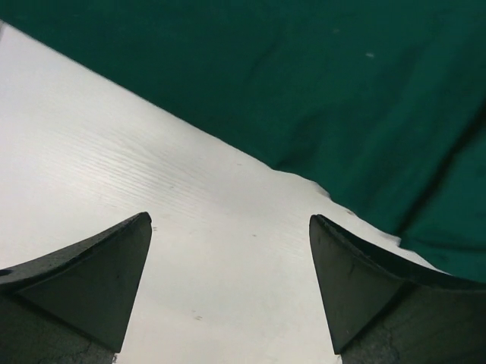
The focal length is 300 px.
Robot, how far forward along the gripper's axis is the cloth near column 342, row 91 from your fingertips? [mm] 191 millimeters more.
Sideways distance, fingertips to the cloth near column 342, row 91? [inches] Just about 4.2 inches right.
